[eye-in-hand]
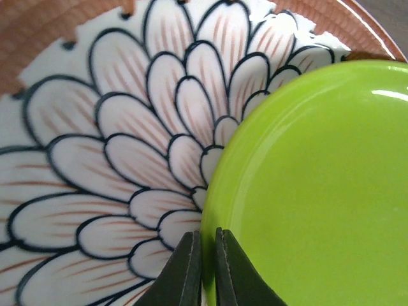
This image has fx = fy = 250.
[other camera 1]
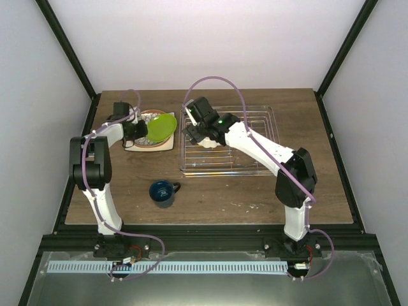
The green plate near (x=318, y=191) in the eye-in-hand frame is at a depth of 12 centimeters.
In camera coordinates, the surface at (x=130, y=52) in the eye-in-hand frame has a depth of 9 centimeters.
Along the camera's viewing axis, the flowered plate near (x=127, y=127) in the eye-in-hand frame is 9 centimeters out.
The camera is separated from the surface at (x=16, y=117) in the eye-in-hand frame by 7 centimeters.
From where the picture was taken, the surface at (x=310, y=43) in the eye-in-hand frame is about 11 centimeters away.
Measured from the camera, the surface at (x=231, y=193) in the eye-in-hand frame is 10 centimeters away.
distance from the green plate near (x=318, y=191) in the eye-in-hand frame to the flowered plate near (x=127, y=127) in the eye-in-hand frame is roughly 9 centimeters
